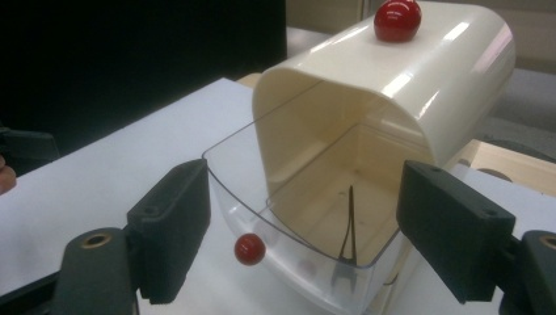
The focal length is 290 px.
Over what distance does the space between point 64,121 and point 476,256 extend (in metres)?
0.620

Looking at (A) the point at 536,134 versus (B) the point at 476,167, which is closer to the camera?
(B) the point at 476,167

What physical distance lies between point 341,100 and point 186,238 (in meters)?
0.234

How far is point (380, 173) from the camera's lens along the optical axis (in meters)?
0.347

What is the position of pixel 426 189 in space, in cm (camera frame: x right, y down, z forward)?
(4.4, 1.0, 8.4)

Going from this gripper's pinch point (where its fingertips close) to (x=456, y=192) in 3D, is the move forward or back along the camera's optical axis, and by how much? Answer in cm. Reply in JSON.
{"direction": "back", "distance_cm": 3.7}

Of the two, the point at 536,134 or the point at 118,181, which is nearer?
the point at 118,181

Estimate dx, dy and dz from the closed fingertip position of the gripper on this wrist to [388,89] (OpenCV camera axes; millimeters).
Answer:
(41, -37, 15)

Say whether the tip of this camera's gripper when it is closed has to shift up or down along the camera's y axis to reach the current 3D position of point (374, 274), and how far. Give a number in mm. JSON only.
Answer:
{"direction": "down", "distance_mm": 45}

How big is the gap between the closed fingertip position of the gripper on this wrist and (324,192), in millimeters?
227

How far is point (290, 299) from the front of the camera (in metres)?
0.271

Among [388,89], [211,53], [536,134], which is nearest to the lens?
[388,89]

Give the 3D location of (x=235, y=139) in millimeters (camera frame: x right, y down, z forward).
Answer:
(-29, -12, 198)

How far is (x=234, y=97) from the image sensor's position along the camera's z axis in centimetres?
58.7

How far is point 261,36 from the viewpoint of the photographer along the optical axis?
3.860 ft

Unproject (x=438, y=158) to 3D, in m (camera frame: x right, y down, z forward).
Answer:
(0.072, 0.000, 0.128)

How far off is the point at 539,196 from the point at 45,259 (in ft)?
1.911

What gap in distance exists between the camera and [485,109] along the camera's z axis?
170mm

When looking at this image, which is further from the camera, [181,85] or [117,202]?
[181,85]

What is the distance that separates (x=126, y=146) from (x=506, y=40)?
517 mm

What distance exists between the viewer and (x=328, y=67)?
149mm

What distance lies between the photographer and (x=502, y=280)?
6.4cm

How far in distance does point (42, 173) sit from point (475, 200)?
0.576m

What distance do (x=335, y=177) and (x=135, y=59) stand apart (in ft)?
1.597

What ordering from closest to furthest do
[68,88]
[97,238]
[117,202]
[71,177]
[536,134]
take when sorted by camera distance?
[97,238], [117,202], [71,177], [68,88], [536,134]

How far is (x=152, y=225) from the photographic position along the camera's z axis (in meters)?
0.064

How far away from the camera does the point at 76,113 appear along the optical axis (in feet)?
1.693
